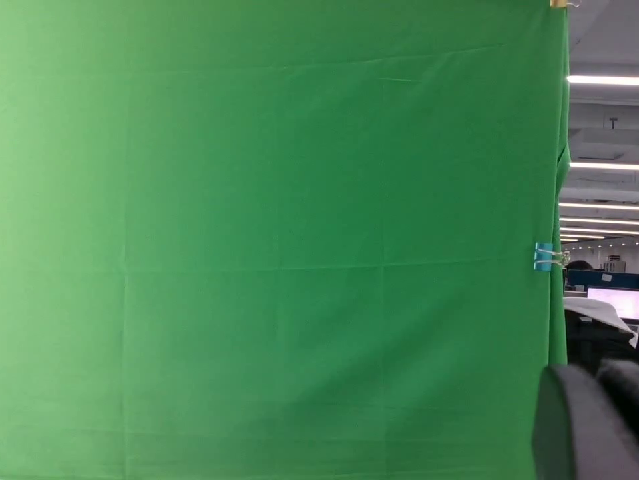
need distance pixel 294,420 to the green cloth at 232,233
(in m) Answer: 0.231 m
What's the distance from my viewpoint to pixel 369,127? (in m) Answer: 0.686 m
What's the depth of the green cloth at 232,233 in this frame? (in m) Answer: 0.710 m
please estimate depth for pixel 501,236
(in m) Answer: 0.673 m
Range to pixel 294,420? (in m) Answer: 0.713 m
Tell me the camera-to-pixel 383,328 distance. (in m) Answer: 0.695 m
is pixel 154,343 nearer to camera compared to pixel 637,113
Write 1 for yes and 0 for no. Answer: 1
